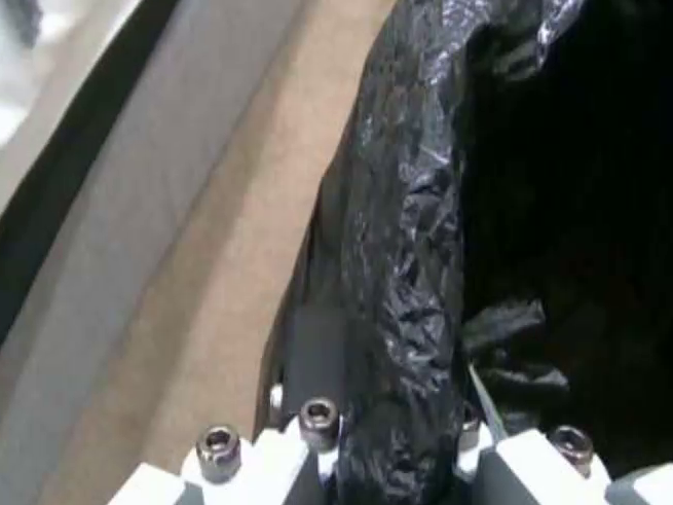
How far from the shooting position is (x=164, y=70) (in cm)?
54.4

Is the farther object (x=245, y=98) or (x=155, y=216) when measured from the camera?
(x=245, y=98)

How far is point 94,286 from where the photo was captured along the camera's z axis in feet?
1.704

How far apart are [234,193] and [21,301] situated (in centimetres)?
32.8

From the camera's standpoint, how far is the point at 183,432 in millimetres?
532

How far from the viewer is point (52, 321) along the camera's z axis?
474mm

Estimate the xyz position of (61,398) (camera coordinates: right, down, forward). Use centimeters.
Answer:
(-28.9, 11.5, 51.0)

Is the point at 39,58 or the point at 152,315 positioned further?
the point at 152,315

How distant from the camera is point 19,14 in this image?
285 millimetres

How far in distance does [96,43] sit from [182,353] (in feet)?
0.943

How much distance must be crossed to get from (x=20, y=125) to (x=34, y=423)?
27.3 centimetres

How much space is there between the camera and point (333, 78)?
2.484 ft

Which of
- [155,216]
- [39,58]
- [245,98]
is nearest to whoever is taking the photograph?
[39,58]

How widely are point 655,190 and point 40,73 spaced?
335 mm

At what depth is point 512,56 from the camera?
0.371ft

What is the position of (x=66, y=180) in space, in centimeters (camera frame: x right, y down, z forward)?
(-22.5, -4.5, 41.2)

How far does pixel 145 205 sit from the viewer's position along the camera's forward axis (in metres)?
0.570

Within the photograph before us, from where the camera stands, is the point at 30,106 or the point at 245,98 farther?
the point at 245,98

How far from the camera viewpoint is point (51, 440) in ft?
1.678

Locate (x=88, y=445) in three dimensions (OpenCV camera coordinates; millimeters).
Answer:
(-272, 159, 534)

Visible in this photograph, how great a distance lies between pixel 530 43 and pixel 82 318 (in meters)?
0.513

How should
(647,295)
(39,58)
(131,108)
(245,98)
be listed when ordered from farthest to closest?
(245,98) → (131,108) → (39,58) → (647,295)

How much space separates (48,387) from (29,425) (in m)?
0.032
